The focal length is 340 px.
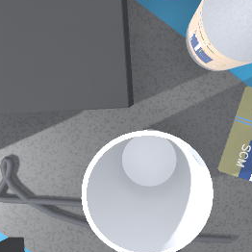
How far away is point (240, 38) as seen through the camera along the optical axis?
0.586 feet

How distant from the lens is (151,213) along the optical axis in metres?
0.266

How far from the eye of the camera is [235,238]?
1.063 ft

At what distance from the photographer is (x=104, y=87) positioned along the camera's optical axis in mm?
256

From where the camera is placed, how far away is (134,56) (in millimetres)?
314

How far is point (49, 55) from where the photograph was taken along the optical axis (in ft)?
0.841

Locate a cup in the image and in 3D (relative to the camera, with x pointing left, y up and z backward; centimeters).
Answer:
[147,193], at (-2.0, -6.2, -30.4)

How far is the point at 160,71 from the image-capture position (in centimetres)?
31.3

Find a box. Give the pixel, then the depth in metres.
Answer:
(43,36), 0.255 metres

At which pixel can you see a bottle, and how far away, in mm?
(247,11), 163 mm

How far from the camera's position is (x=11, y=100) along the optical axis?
26.2 cm
